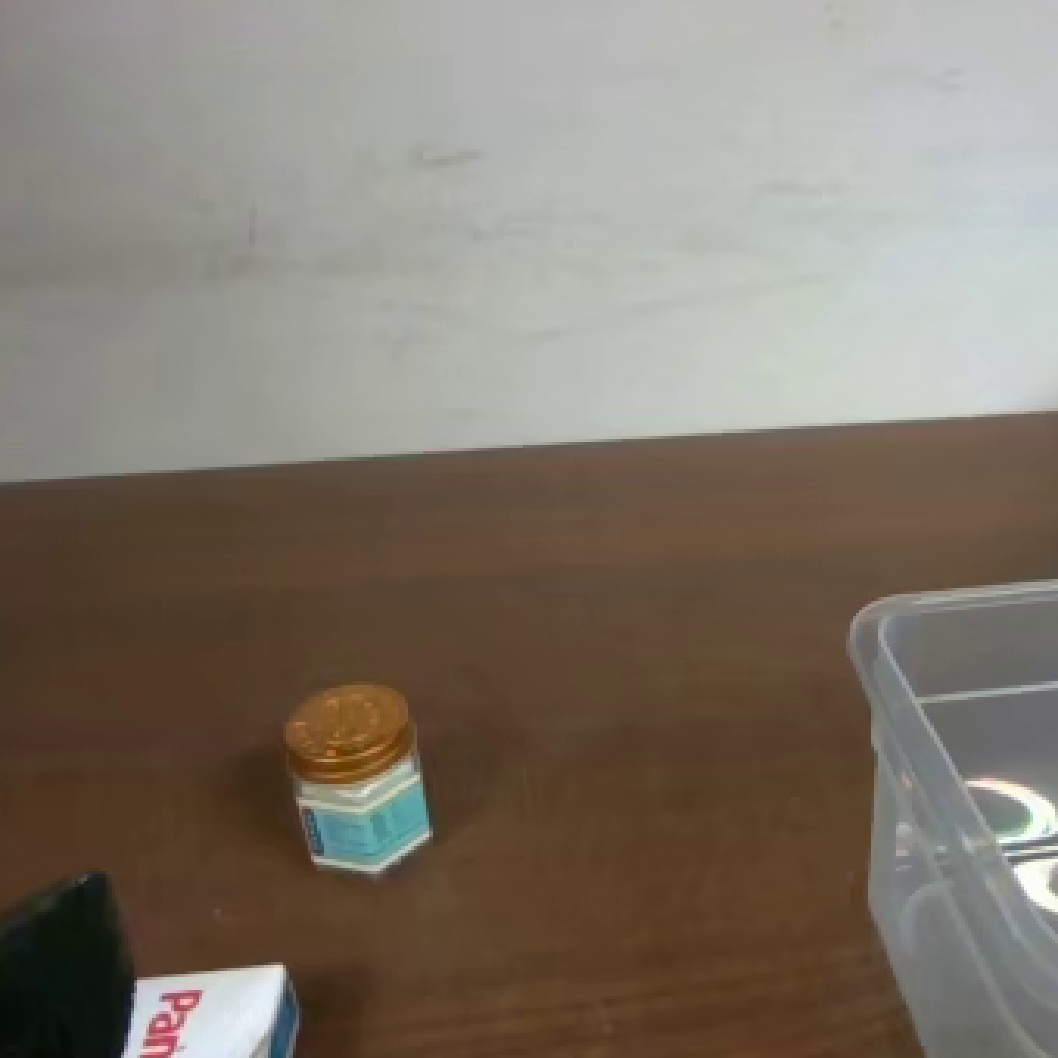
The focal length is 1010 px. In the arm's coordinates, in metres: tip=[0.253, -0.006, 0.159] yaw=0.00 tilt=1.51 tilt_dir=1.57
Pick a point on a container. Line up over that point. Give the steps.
Container: at (350, 732)
Going straight down, the gripper lands: below the image
Gap right in the image ≈ -0.086 m
Gap up in the image ≈ 0.176 m
Image right, in the arm's axes = (cos(yaw), sin(yaw)) = (cos(0.00), sin(0.00)) = (1.000, 0.000)
Image up, in the arm's axes = (-sin(yaw), cos(yaw)) = (0.000, 1.000)
Move = gap right × image right + gap up × image up = -0.086 × (1.000, 0.000) + 0.176 × (0.000, 1.000) = (-0.086, 0.176) m
New position = tip + move = (0.253, -0.006) + (-0.086, 0.176) = (0.167, 0.170) m
Distance to move = √((-0.086)² + 0.176²) = 0.196 m
Lined up already (within 0.02 m)? 0.196 ≥ 0.02, so no
